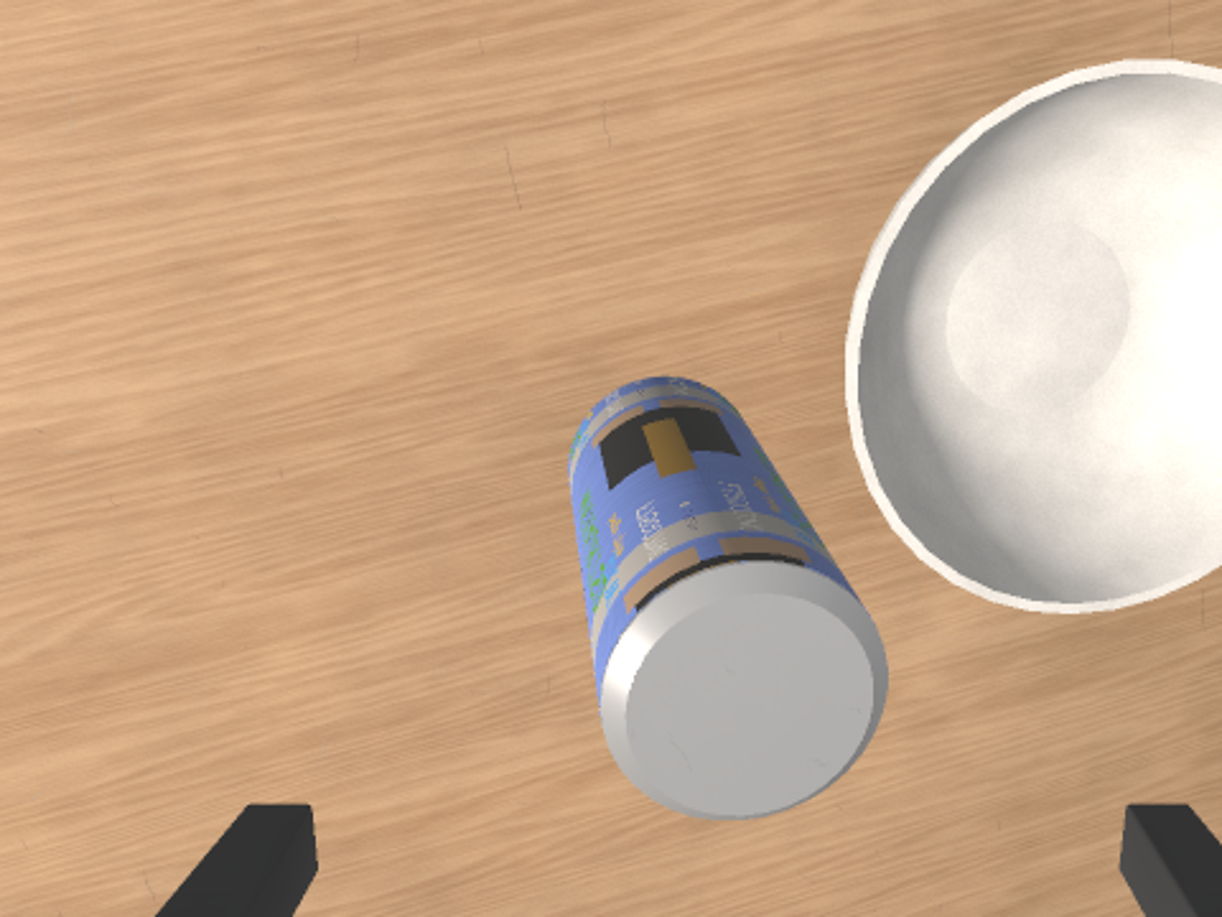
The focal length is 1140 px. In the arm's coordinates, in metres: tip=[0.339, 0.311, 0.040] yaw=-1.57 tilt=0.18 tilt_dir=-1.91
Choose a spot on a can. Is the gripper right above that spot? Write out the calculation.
Can: pixel (714, 610)
Going straight down, the gripper lands at: (659, 605)
Gap right in the image: about 0.009 m
Gap up in the image: about 0.000 m
Image right, in the arm's axes = (cos(yaw), sin(yaw)) = (cos(-1.57), sin(-1.57)) = (0.001, -1.000)
Image up, in the arm's axes = (-sin(yaw), cos(yaw)) = (1.000, 0.001)
Move = gap right * image right + gap up * image up = 0.009 * (0.001, -1.000) + 0.000 * (1.000, 0.001) = (0.000, -0.009) m
New position = tip + move = (0.339, 0.311) + (0.000, -0.009) = (0.339, 0.302) m
Distance to move = sqrt(0.000^2 + (-0.009)^2) = 0.009 m
Lined up (within 0.02 m)? 0.009 < 0.02, so yes
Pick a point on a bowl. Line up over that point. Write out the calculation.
Bowl: pixel (1108, 334)
Going straight down, the gripper lands at: (659, 605)
Gap right in the image: about 0.149 m
Gap up in the image: about 0.014 m
Image right, in the arm's axes = (cos(yaw), sin(yaw)) = (cos(-1.57), sin(-1.57)) = (0.001, -1.000)
Image up, in the arm's axes = (-sin(yaw), cos(yaw)) = (1.000, 0.001)
Move = gap right * image right + gap up * image up = 0.149 * (0.001, -1.000) + 0.014 * (1.000, 0.001) = (0.014, -0.149) m
New position = tip + move = (0.339, 0.311) + (0.014, -0.149) = (0.353, 0.162) m
Distance to move = sqrt(0.014^2 + (-0.149)^2) = 0.150 m
Already lined up (within 0.02 m)? 0.150 >= 0.02, so no
